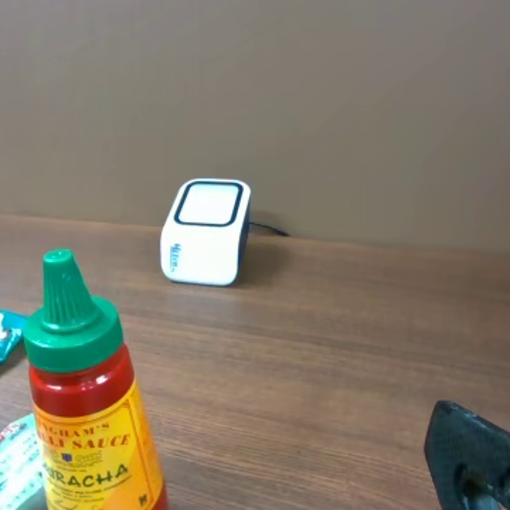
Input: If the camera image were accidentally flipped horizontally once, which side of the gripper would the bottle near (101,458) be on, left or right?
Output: right
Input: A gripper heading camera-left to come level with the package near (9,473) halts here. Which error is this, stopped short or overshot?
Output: stopped short
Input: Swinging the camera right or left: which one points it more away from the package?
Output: right
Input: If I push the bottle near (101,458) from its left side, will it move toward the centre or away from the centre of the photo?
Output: toward the centre
